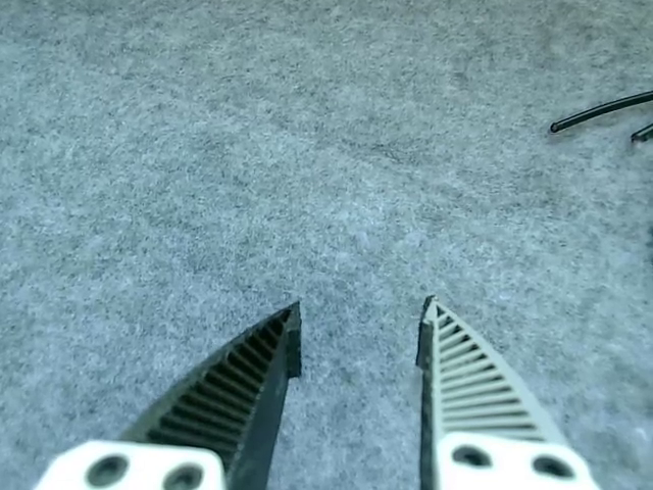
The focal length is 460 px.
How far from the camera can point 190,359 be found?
0.170 m

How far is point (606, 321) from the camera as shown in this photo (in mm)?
156

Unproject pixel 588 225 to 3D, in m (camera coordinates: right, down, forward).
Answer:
(0.097, -0.008, 0.172)

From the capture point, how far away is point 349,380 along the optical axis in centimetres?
15.8

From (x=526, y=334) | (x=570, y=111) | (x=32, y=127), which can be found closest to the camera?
(x=526, y=334)

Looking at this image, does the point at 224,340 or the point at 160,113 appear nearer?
the point at 224,340

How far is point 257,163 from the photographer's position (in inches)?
8.20

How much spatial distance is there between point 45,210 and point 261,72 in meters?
0.122

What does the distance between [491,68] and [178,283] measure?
17.0cm

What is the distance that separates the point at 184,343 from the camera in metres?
0.173

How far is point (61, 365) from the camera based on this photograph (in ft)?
0.577

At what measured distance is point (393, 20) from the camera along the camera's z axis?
23.9 cm

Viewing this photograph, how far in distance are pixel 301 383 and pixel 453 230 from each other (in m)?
0.082

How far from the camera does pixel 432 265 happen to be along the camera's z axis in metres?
0.174

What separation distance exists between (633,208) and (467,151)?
65mm

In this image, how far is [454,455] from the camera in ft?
0.248

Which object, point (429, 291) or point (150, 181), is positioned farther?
point (150, 181)

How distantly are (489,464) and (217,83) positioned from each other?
217mm

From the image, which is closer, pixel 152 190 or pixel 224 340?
pixel 224 340

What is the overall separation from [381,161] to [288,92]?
64 mm

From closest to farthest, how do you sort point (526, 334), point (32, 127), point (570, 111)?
1. point (526, 334)
2. point (570, 111)
3. point (32, 127)

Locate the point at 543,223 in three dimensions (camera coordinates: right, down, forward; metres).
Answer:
(0.082, -0.009, 0.175)

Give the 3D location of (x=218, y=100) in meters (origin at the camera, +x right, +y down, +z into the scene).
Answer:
(-0.054, -0.074, 0.230)
